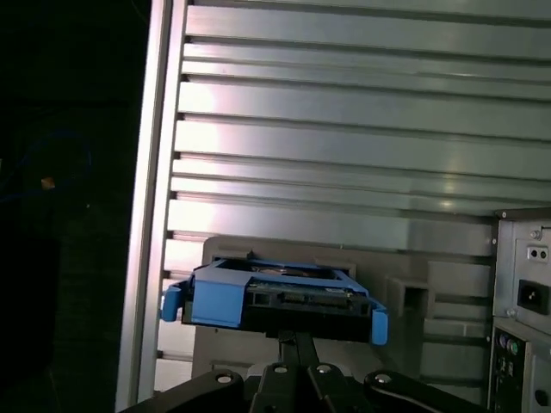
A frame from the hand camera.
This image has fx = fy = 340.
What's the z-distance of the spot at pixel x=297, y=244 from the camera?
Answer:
332 mm
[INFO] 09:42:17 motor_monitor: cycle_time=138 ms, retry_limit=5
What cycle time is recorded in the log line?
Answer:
The recorded cycle time is 138 ms.
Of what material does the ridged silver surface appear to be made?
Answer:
Metal, possibly aluminium.
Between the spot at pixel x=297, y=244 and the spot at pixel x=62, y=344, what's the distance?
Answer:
1201 mm
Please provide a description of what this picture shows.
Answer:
The picture shows a black gripper at a blue-framed device with a dark interior, above a ridged silver surface with a flat grey piece on it, while part of a metal computer-like case with sockets is visible at the right edge.
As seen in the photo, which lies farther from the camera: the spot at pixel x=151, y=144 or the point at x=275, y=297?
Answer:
The spot at pixel x=151, y=144
